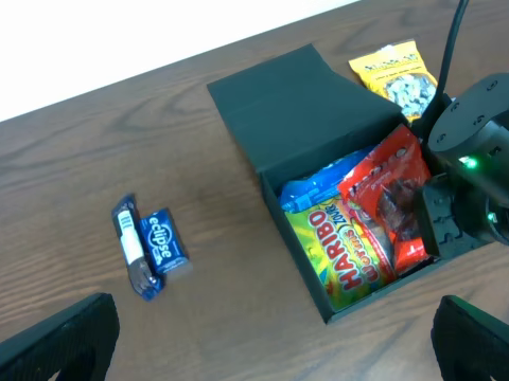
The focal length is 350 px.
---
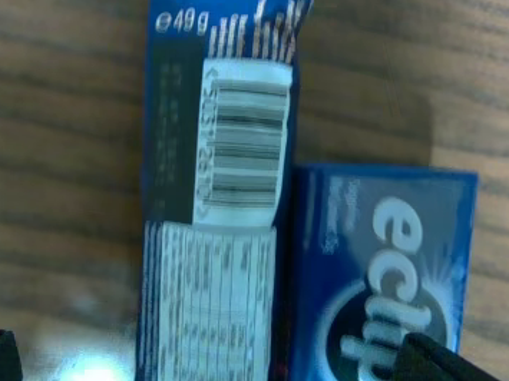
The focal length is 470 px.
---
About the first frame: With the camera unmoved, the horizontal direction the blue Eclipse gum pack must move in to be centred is right.
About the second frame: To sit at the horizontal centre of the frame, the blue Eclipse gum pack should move left.
